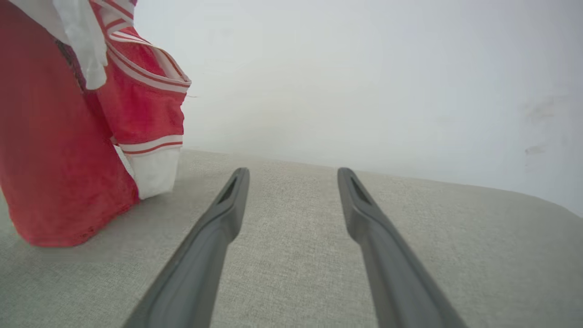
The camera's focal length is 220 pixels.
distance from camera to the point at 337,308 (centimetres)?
Around 18.7cm.
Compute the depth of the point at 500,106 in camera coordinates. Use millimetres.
Depth: 461mm.
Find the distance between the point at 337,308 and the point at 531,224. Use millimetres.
Straight line: 314mm.
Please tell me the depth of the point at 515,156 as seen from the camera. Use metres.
It's 0.491m away.
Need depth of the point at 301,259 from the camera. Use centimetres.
That's 22.9cm.
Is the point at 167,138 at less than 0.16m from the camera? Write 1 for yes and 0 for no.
0
